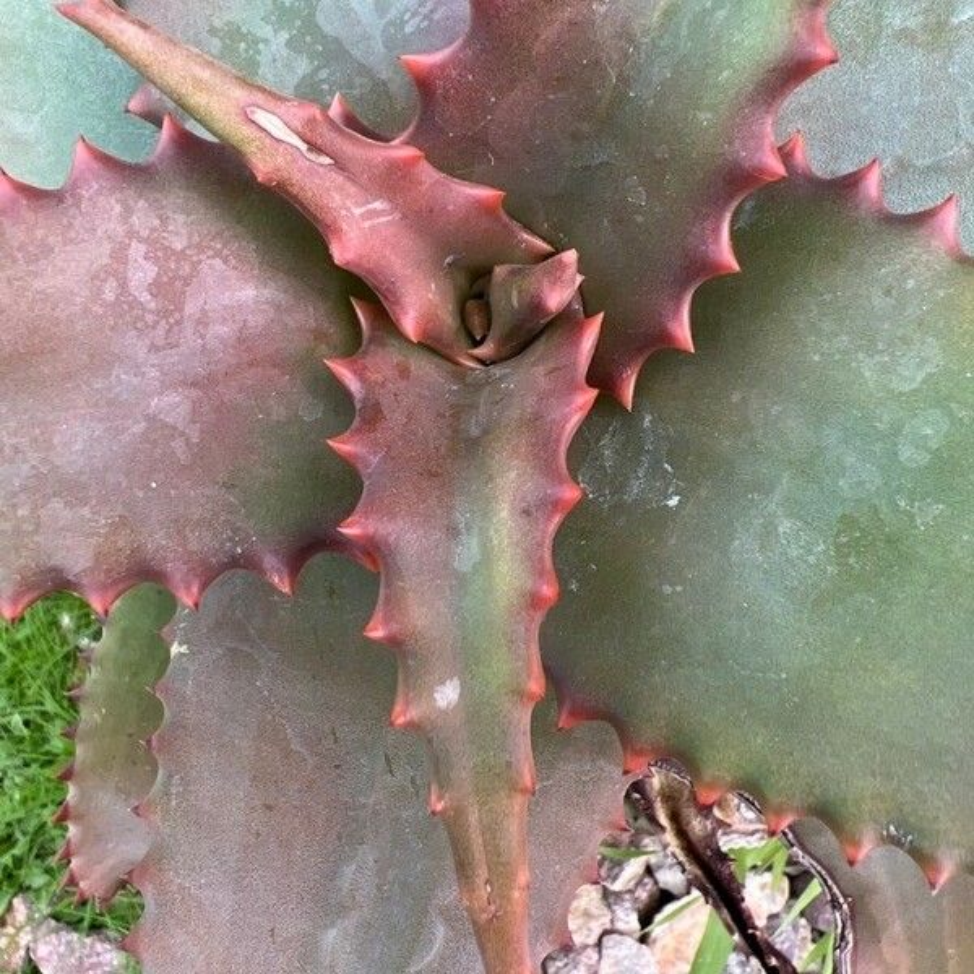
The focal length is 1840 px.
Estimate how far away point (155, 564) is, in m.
0.57
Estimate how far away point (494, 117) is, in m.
0.55
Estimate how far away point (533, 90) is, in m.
0.55
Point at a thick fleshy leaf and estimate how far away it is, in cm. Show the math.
Position in the image: (466, 578)
Edges: (452, 364), (495, 973)
Span in the image = sqrt((495 - 452)^2 + (973 - 364)^2) = 611 px
True span: about 17.0 cm
Distance from the camera = focal length * true span / span in the image = 1840 * 17.0 / 611 = 51.2 cm
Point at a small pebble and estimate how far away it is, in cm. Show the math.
Position in the image: (679, 934)
Edges: (663, 971), (697, 893)
Span in the image = sqrt((697 - 663)^2 + (971 - 893)^2) = 85 px
True span: about 4.1 cm
Distance from the camera = focal length * true span / span in the image = 1840 * 4.1 / 85 = 88.8 cm
